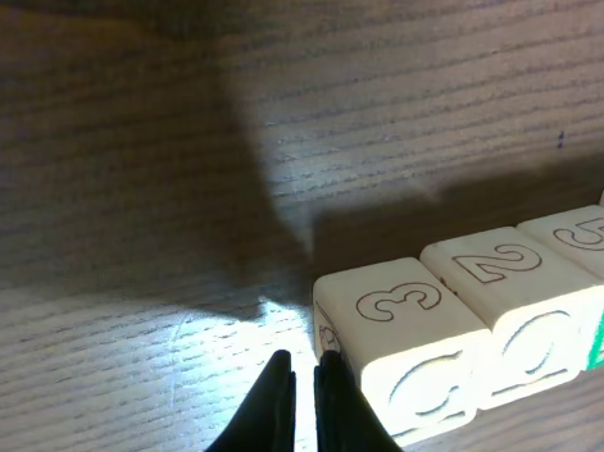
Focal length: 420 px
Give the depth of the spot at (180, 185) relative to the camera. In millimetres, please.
84 mm

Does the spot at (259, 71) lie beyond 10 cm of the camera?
no

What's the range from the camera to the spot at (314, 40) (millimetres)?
79 mm

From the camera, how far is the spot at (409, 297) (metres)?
0.094 m

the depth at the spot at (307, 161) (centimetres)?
9.0 cm

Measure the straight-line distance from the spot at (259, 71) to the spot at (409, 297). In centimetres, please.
5.8 cm

